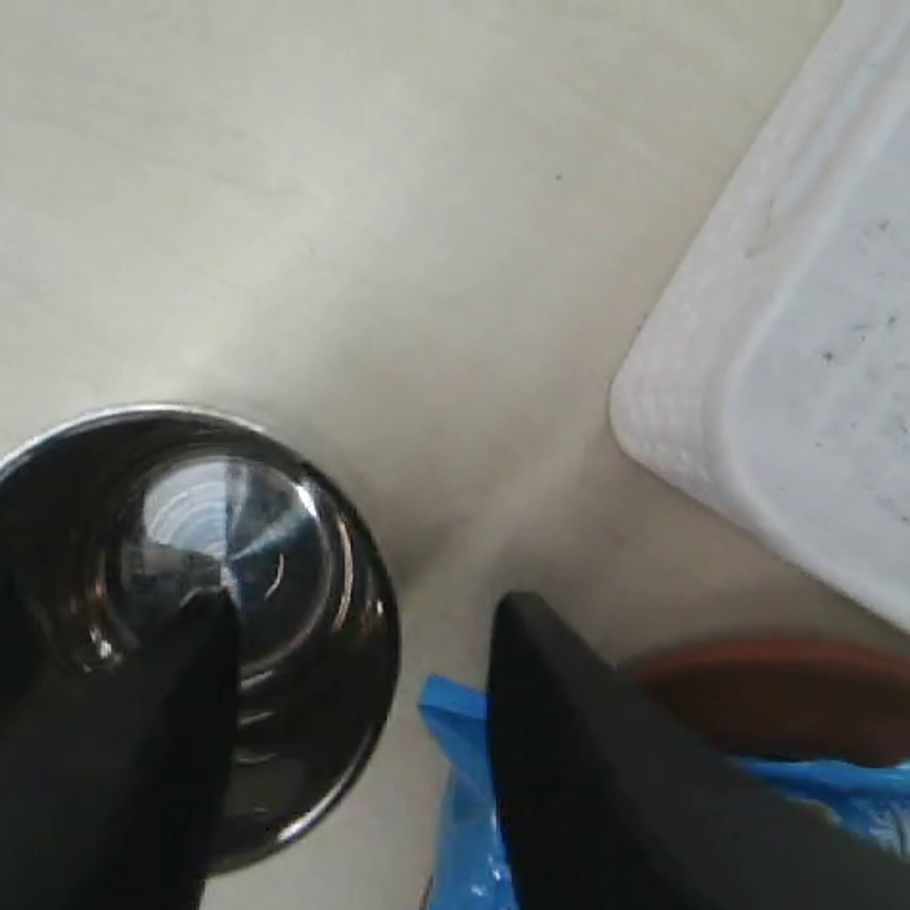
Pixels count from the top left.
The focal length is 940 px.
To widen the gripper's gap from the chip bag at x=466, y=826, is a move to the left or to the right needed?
left
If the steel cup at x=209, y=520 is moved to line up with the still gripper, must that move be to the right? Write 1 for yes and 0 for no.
1
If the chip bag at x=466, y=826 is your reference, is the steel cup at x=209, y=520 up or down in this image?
up
